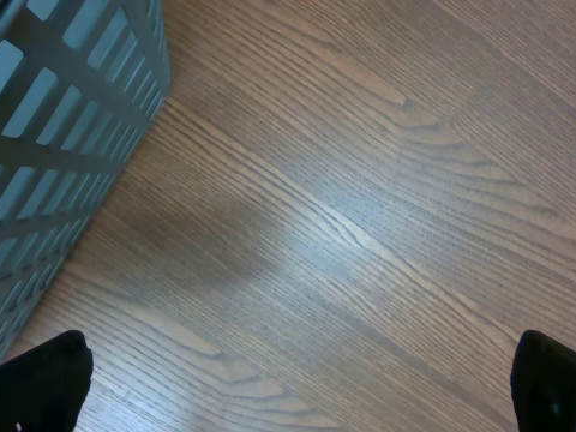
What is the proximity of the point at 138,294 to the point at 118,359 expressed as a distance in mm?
60

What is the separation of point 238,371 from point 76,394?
27.6 centimetres

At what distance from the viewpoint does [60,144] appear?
0.170 m

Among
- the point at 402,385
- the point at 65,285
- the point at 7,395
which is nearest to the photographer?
the point at 7,395

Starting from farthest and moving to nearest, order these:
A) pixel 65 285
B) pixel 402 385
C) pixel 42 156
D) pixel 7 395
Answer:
1. pixel 402 385
2. pixel 65 285
3. pixel 42 156
4. pixel 7 395

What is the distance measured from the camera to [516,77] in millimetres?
368

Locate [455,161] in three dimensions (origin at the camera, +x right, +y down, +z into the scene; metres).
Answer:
(0.155, -0.051, 0.363)

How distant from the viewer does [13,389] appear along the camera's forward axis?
0.068 meters

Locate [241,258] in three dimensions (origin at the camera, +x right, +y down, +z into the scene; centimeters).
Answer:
(-4.1, 3.8, 34.5)

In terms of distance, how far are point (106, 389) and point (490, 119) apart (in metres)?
0.426

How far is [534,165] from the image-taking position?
37.2cm

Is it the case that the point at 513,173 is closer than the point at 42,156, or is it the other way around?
the point at 42,156

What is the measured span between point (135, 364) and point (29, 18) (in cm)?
30.6

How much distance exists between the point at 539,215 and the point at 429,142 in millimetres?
130

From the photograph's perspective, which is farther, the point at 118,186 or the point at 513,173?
the point at 513,173

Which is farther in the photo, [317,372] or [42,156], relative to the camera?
[317,372]

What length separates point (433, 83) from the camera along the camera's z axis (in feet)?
1.178

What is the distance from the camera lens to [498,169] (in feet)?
1.207

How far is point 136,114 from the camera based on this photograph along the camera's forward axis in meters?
0.257

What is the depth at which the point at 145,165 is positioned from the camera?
33.4 centimetres

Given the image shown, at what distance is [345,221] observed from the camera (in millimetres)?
354

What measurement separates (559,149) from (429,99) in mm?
139

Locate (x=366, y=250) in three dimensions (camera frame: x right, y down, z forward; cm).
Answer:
(7.1, 3.1, 35.7)
